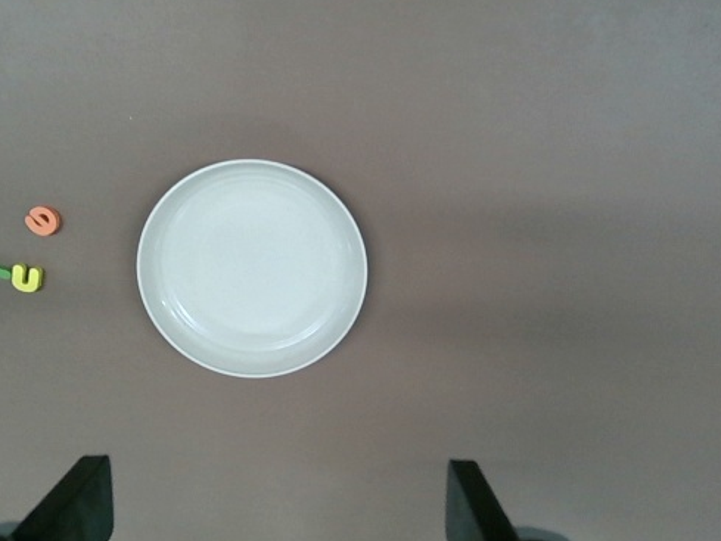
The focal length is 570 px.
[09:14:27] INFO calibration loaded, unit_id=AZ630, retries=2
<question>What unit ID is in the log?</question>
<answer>The unit ID in the log is AZ630.</answer>
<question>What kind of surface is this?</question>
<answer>It is a plain, smooth grey-brown surface.</answer>
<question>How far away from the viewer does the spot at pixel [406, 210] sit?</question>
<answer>20.1 inches</answer>
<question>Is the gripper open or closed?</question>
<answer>It's open.</answer>
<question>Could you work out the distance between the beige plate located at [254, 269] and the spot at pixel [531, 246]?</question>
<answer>9.9 inches</answer>
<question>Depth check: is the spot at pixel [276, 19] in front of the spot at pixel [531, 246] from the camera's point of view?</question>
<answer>yes</answer>
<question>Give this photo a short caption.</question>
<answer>Robot's view of a tabletop scene</answer>
